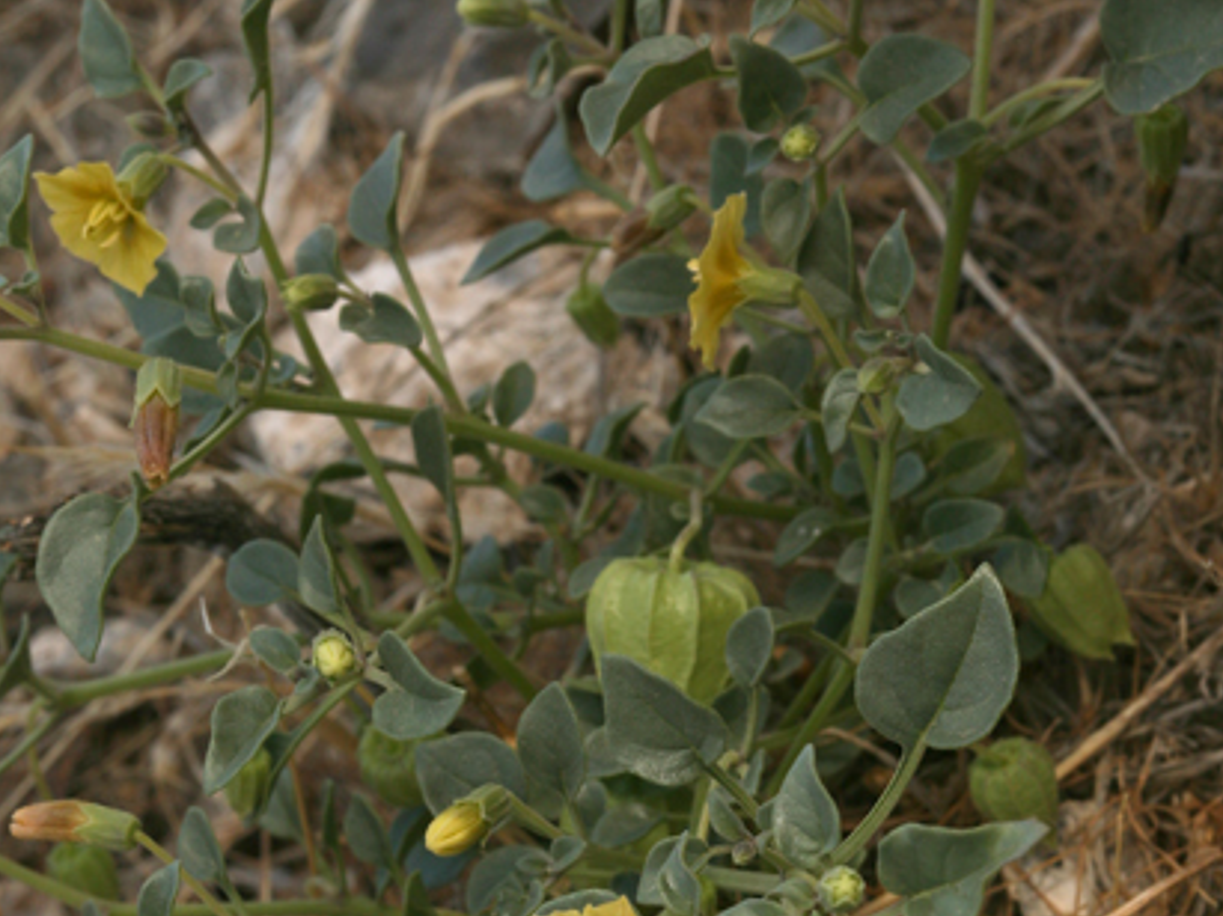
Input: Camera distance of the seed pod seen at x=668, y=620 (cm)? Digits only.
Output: 34.1
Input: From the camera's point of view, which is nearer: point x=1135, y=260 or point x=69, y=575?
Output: point x=69, y=575
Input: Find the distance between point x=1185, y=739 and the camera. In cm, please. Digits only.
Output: 37.2
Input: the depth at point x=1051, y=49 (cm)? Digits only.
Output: 43.3
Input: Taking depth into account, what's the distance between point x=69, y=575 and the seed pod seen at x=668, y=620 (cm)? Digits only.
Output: 7.8
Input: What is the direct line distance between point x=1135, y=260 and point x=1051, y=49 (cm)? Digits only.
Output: 4.6
